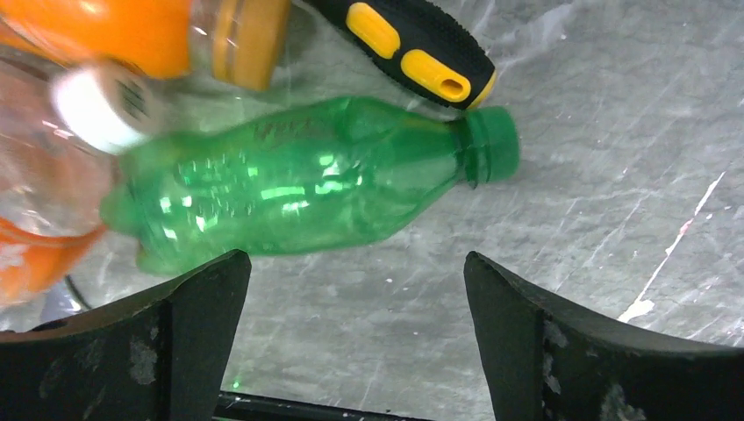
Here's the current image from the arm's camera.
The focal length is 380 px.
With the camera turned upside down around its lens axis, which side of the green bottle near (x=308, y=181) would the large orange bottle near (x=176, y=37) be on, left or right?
Right
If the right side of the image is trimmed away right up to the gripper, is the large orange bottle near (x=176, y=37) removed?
No
